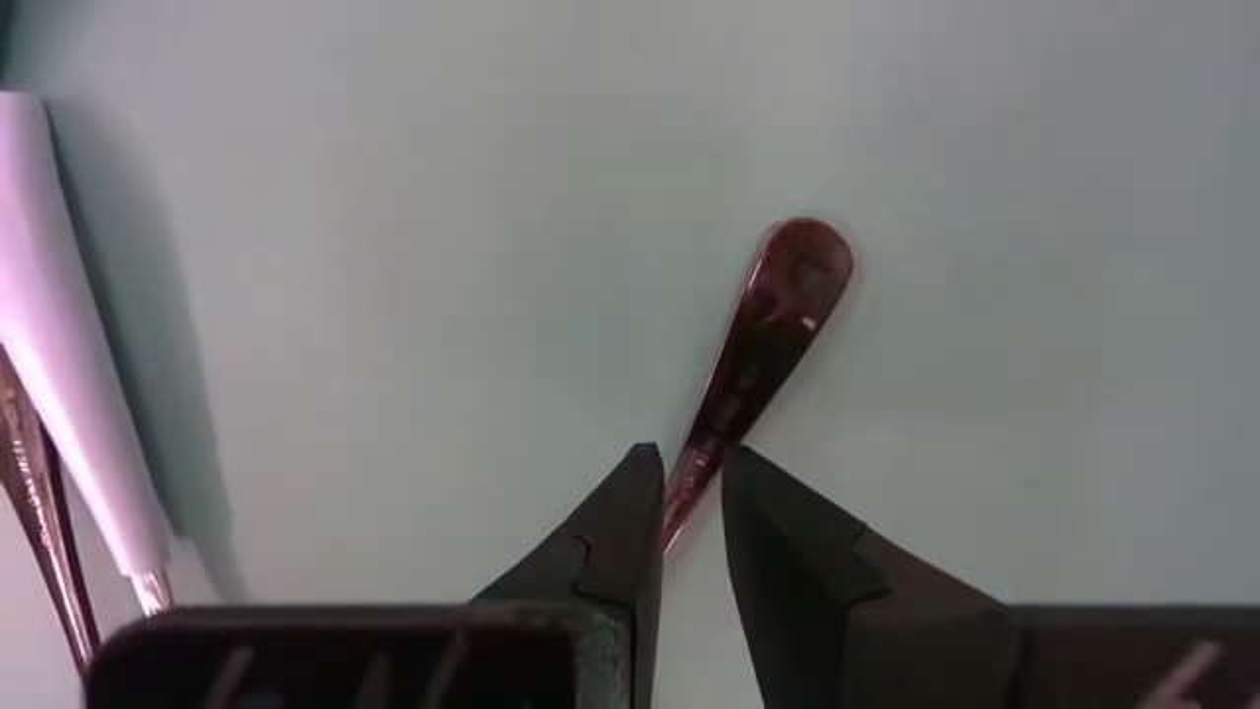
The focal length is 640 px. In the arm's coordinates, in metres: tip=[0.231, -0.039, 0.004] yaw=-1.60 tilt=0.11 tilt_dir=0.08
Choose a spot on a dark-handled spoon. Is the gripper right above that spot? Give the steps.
Dark-handled spoon: at (772, 325)
Spot straight below the gripper: (690, 449)
Gap right in the image: about 0.013 m
Gap up in the image: about 0.024 m
Image right, in the arm's axes = (cos(yaw), sin(yaw)) = (cos(-1.60), sin(-1.60)) = (-0.029, -1.000)
Image up, in the arm's axes = (-sin(yaw), cos(yaw)) = (1.000, -0.029)
Move = gap right * image right + gap up * image up = 0.013 * (-0.029, -1.000) + 0.024 * (1.000, -0.029) = (0.024, -0.014) m
New position = tip + move = (0.231, -0.039) + (0.024, -0.014) = (0.255, -0.053) m
Distance to move = sqrt(0.024^2 + (-0.014)^2) = 0.028 m
Lined up (within 0.02 m)? 0.028 >= 0.02, so no
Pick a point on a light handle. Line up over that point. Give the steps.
Light handle: at (79, 335)
Spot straight below the gripper: (690, 449)
Gap right in the image: about -0.110 m
Gap up in the image: about 0.023 m
Image right, in the arm's axes = (cos(yaw), sin(yaw)) = (cos(-1.60), sin(-1.60)) = (-0.029, -1.000)
Image up, in the arm's axes = (-sin(yaw), cos(yaw)) = (1.000, -0.029)
Move = gap right * image right + gap up * image up = -0.110 * (-0.029, -1.000) + 0.023 * (1.000, -0.029) = (0.026, 0.109) m
New position = tip + move = (0.231, -0.039) + (0.026, 0.109) = (0.257, 0.070) m
Distance to move = sqrt(0.026^2 + 0.109^2) = 0.112 m
Lined up before moving (within 0.02 m)? 0.112 >= 0.02, so no
